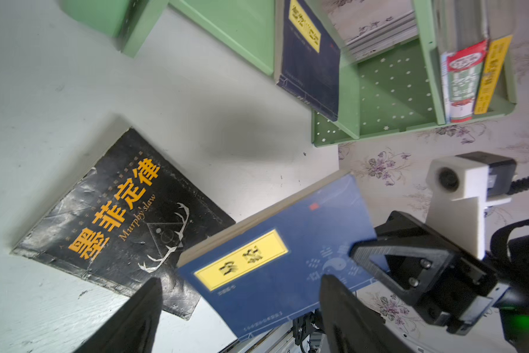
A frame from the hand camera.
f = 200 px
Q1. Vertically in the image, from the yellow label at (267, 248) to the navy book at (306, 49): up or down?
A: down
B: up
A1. B

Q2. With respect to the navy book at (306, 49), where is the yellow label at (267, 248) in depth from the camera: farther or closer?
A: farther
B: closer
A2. B

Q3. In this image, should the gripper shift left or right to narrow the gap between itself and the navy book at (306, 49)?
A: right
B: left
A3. A

